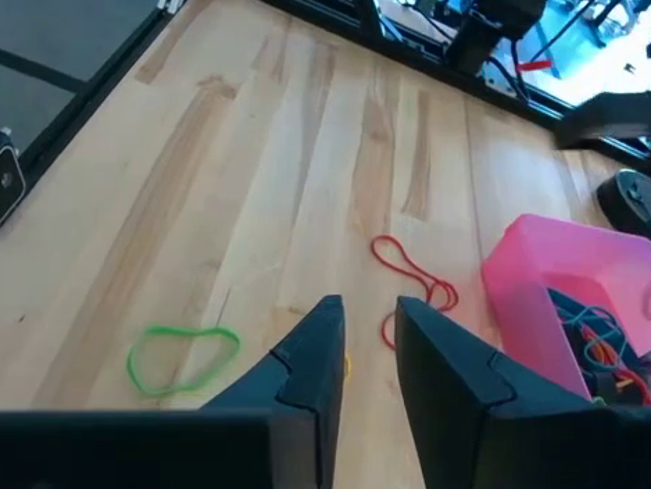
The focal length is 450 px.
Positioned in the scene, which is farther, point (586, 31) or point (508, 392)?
point (586, 31)

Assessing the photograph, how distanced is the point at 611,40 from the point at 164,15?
4.46m

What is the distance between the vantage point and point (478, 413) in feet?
0.21

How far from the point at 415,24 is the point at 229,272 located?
50.6 centimetres

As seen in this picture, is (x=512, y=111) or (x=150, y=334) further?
(x=512, y=111)

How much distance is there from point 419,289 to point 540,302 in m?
0.10

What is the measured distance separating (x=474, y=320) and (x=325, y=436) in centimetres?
35.6

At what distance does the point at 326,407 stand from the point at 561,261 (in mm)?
477

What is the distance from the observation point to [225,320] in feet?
1.03

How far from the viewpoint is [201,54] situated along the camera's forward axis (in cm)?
47.5

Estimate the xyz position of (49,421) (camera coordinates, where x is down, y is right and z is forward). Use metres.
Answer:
(0.014, -0.021, 0.035)

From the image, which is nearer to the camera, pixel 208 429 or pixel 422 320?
pixel 208 429

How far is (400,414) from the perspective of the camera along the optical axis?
31.9 centimetres

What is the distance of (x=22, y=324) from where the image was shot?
0.27 metres

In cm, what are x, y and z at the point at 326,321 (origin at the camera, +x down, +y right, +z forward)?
(1.5, 0.0, 8.9)

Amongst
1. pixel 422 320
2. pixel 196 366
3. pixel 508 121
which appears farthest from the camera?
pixel 508 121

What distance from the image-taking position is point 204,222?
35.4cm

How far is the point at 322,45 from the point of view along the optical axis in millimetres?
574

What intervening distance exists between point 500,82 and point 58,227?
58.7 centimetres

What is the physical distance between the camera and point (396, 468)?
295 mm

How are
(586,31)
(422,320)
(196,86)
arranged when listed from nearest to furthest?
1. (422,320)
2. (196,86)
3. (586,31)

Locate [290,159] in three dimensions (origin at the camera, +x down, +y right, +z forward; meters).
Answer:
(-0.081, -0.033, 0.430)

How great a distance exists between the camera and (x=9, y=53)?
1.45 meters
